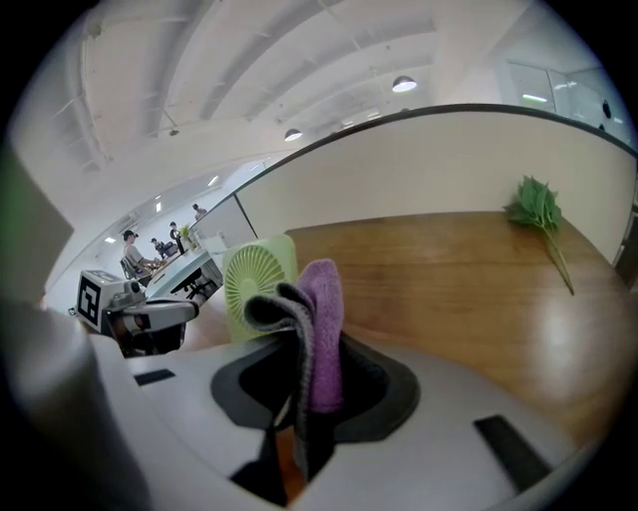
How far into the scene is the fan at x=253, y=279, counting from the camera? It's roughly 17.0 centimetres from the lens.
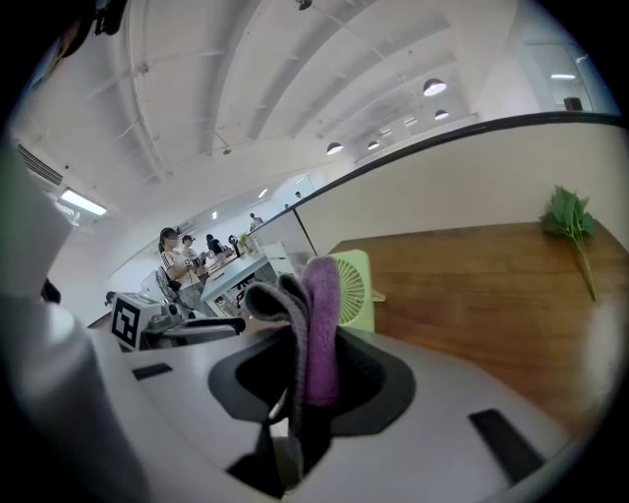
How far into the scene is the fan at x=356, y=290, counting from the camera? It's roughly 22.0 centimetres from the lens.
